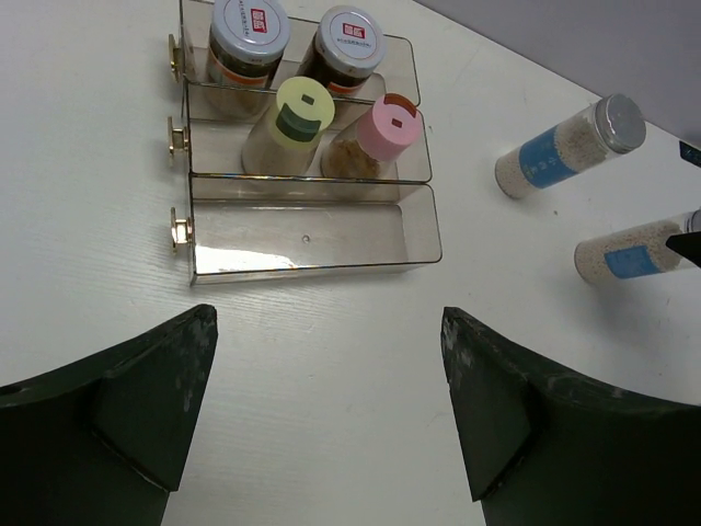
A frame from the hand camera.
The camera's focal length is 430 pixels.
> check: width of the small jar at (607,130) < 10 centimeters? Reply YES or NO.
YES
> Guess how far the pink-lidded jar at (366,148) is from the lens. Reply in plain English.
Measured from the camera, the pink-lidded jar at (366,148) is 37.0 centimeters away.
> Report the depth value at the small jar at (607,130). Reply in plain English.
The estimated depth of the small jar at (607,130) from the camera is 40.4 centimeters.
